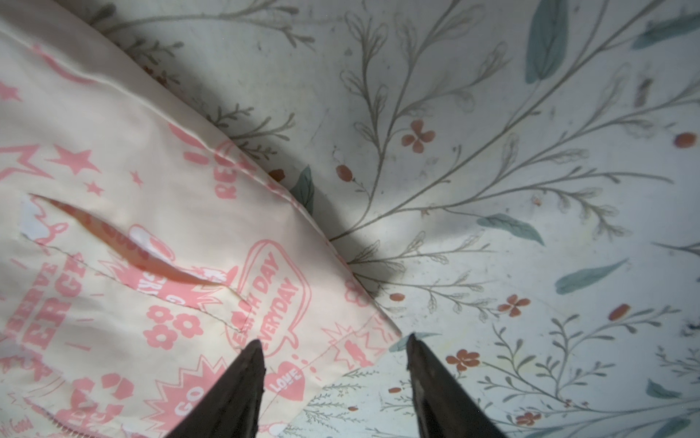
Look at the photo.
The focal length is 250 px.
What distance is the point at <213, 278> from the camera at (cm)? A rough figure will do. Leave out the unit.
12
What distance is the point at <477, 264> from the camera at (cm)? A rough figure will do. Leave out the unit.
12
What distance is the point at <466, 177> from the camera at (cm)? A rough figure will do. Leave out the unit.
11
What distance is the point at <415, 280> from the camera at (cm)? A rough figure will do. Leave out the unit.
13
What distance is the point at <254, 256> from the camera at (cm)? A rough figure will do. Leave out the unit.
12
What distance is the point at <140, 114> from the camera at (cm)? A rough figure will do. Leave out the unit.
9
